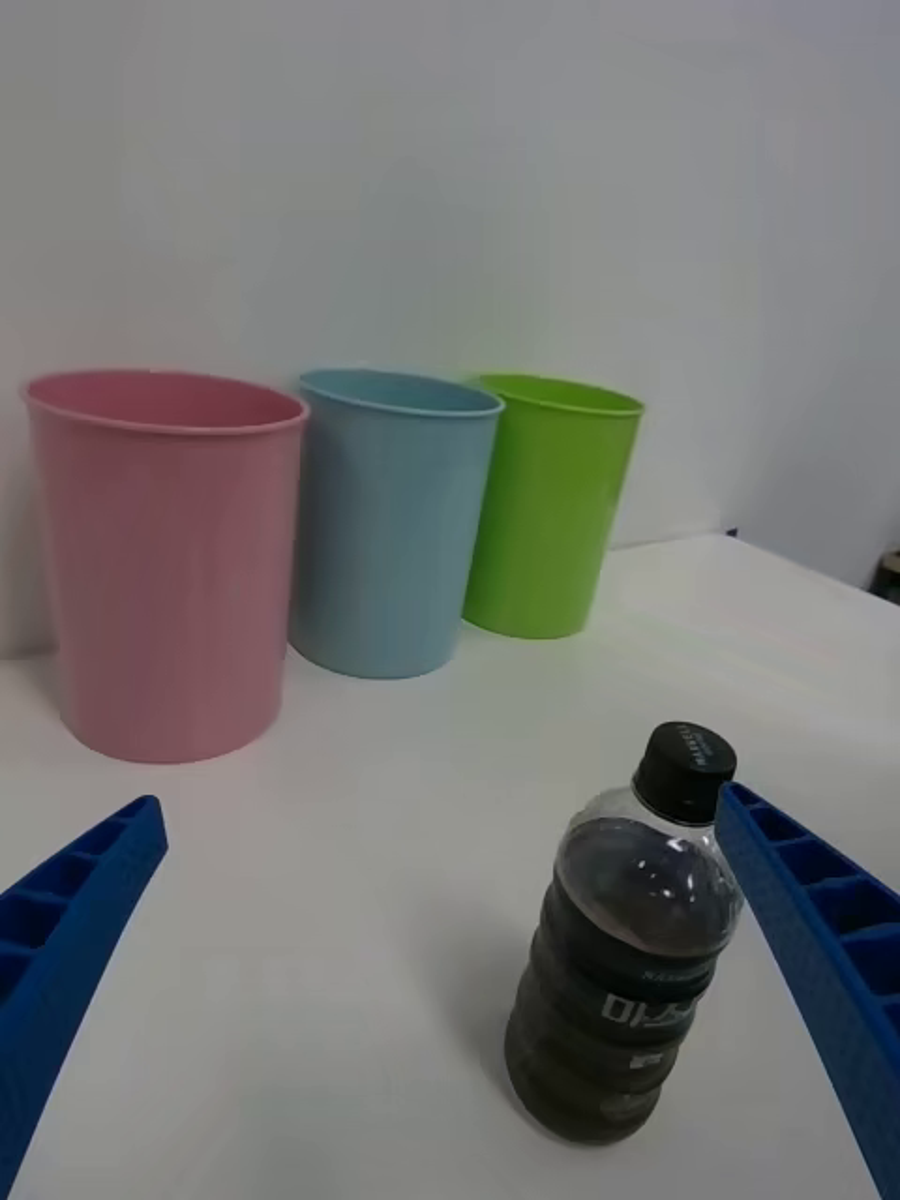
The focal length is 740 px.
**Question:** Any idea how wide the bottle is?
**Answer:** roughly 64 mm

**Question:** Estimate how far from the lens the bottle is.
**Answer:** roughly 253 mm

